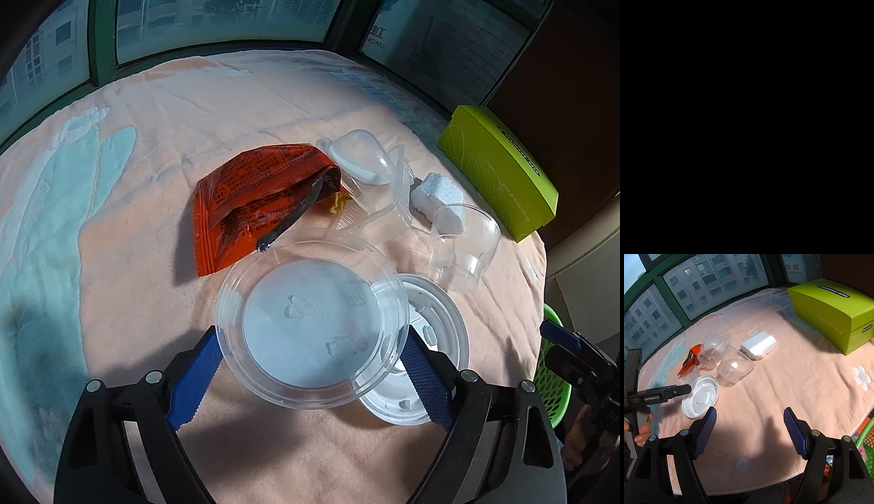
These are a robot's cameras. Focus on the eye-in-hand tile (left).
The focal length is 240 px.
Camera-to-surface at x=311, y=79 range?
31.0 centimetres
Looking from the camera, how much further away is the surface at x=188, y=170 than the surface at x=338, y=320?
5.0 centimetres
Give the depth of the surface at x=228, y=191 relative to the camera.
13.2 centimetres
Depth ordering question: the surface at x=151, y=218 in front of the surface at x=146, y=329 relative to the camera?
no
